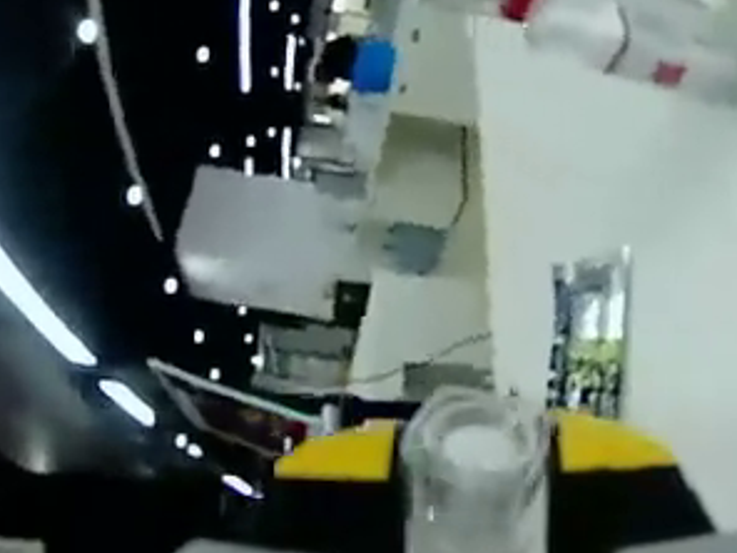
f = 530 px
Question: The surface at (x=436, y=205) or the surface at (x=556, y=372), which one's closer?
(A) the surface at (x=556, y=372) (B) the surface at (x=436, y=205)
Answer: A

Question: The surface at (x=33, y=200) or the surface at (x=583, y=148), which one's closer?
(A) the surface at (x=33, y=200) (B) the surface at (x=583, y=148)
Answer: B

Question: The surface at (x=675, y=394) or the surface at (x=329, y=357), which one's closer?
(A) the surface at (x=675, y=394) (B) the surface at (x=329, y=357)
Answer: A

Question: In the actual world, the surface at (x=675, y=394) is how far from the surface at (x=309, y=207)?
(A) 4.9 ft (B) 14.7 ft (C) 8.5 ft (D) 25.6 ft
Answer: B

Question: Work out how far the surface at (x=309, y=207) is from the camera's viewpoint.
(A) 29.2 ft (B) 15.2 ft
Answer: B

